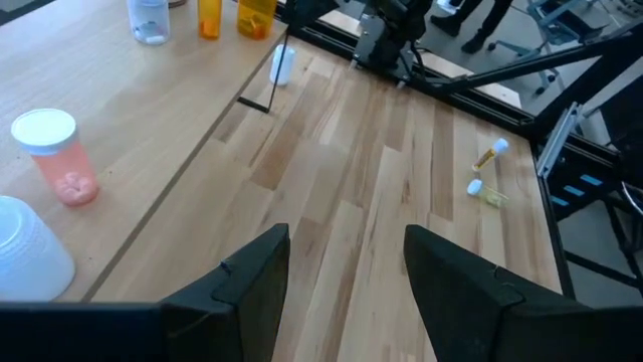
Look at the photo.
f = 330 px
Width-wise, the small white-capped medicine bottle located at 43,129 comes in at 2.7 centimetres.
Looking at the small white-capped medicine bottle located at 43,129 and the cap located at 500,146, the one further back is the cap.
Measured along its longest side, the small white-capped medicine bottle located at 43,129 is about 6.3 centimetres.
